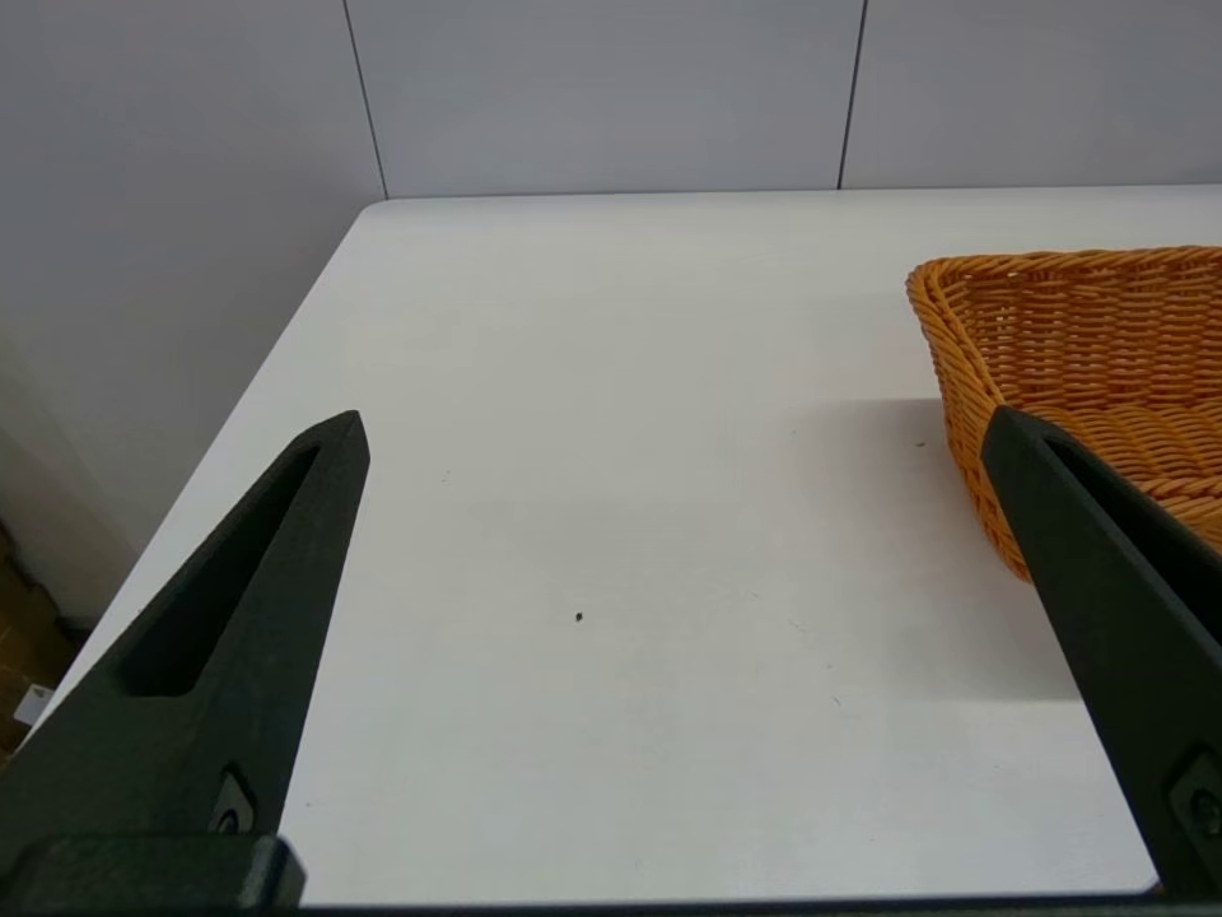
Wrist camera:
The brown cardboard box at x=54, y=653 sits 113.5 cm from the camera.
